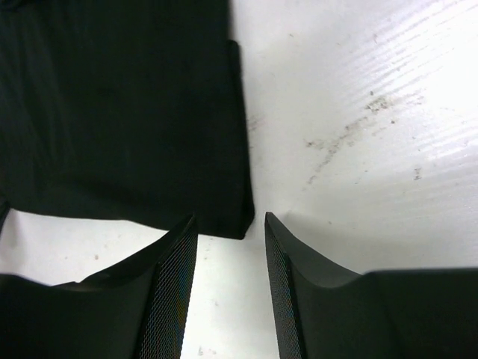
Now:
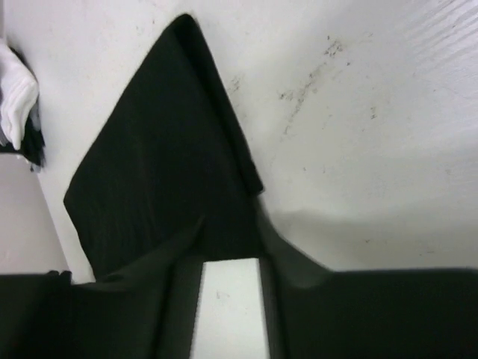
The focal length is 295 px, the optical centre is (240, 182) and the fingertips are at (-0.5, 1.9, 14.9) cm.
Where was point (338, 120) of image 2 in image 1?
[375, 176]
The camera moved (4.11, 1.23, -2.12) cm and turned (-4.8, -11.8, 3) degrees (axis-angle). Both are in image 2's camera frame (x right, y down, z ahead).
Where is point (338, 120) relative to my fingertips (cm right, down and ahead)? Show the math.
In image 1: (375, 176)
Lens distortion: small
Without the rotation = (375, 176) rotated by (4.8, 11.8, -3) degrees = (457, 139)
Shift in x = 457 - 338 = 119 px
Pixels from centre = 457 - 240 = 217 px
Depth = (focal length · move right - pixels from centre · move ahead) / shift = (295 · 4.11 - 217 · (-2.12)) / 119 = (1212.45 - (-460.04)) / 119 = 1672.49 / 119 = 14.1 cm
Right of the camera = (x - centre x) · depth / focal length = (338 - 240) · 14.1 / 295 = 4.7 cm
Down from the camera = (y - centre y) · depth / focal length = (120 - 182) · 14.1 / 295 = -3.0 cm
From the fingertips = (right, down, depth) - fingertips = (4.7, -3.0, 14.1) - (-0.5, 1.9, 14.9) = (5.2, -4.9, -0.8) cm
Would the fingertips close on that exact spot? no
